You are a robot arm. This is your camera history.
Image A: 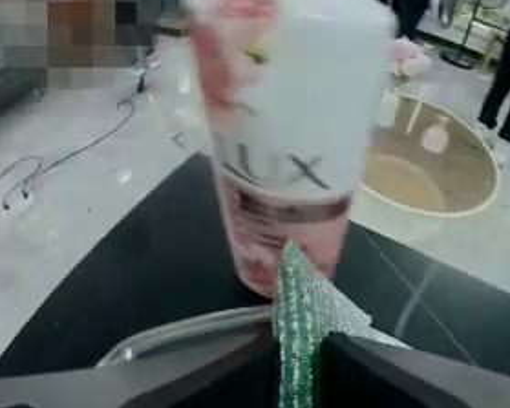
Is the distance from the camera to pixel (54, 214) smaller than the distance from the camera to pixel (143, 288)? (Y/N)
N
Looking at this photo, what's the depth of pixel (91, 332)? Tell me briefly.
Somewhere near 19.8 cm.
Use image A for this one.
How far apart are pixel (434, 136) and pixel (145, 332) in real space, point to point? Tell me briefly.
roughly 88.9 cm
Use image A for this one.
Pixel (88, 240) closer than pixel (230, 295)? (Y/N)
N
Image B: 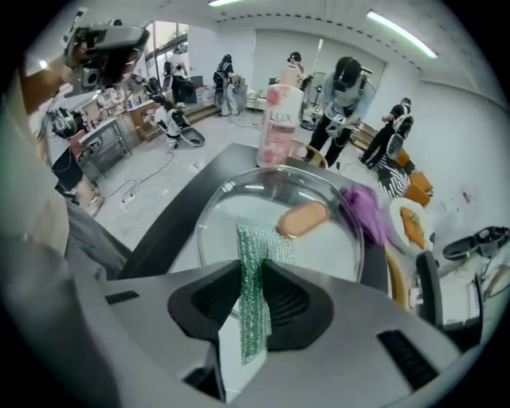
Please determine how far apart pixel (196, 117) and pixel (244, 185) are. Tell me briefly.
It's about 346.9 cm.
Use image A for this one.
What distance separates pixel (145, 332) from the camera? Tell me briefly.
It's roughly 18.3 cm from the lens.
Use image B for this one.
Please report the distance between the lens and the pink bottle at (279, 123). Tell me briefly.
It's roughly 20.7 cm from the lens.
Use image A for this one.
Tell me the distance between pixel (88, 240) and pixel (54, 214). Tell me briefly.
Estimated: 31.5 cm.
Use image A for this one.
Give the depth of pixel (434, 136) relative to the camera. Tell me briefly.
I'd estimate 73.0 cm.
